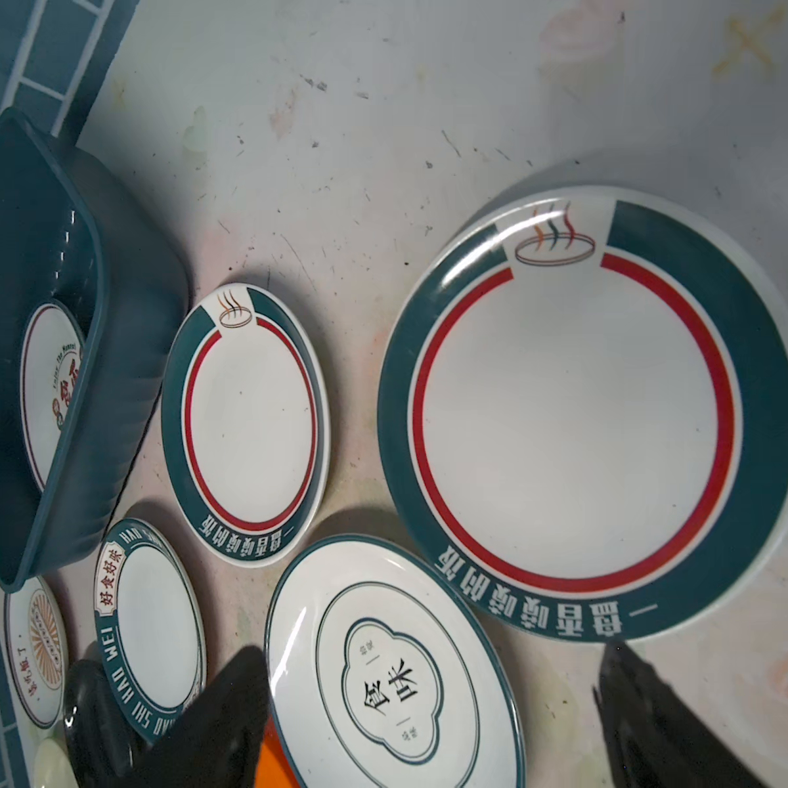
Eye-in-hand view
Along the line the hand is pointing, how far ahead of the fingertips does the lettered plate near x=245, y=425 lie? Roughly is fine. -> approx. 23 centimetres
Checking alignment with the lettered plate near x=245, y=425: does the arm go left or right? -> left
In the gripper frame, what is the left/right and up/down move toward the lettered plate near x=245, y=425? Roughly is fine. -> 13 centimetres left / 7 centimetres down
